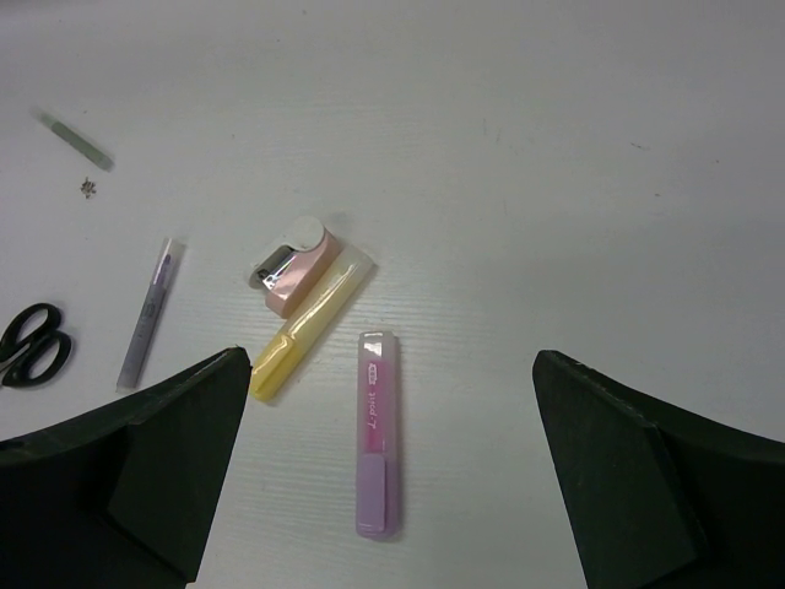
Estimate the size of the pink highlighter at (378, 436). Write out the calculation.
Real size ≈ 11.6 cm
Edge pixels: (378, 331), (378, 538)
Size in pixels = 538 - 331 = 207 px
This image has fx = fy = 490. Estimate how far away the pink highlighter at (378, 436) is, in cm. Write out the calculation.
Depth = focal length · real size / size in pixels = 490 · 11.6 / 207 = 27.5 cm
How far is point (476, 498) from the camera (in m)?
0.266
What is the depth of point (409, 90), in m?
0.364
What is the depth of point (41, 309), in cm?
38.1
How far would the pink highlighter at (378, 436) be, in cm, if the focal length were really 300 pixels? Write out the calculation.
Depth = focal length · real size / size in pixels = 300 · 11.6 / 207 = 16.8 cm
